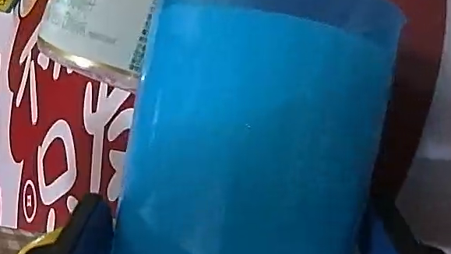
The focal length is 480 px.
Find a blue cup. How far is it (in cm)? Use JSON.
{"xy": [269, 65], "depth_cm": 9.3}
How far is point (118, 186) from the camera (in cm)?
22.3
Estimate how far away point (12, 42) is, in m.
0.397
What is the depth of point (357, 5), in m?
0.096
